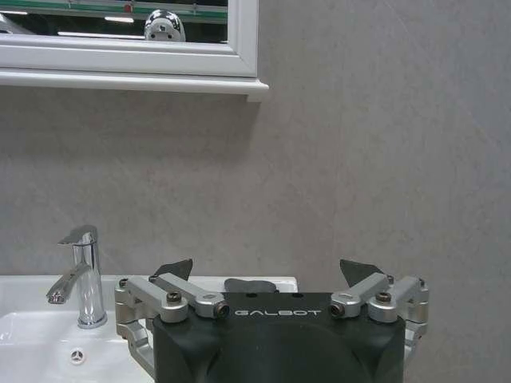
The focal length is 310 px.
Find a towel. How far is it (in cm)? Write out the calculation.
Location: (245, 285)
Opposite edges: (223, 284), (276, 287)
Size in the image = √((276 − 223)² + (287 − 284)²) = 53 px
True size ≈ 10.5 cm
Depth = focal length × true size / size in the image = 310 × 10.5 / 53 = 61.4 cm
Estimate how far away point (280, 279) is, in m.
0.66
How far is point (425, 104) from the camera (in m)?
0.63
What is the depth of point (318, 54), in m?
0.60
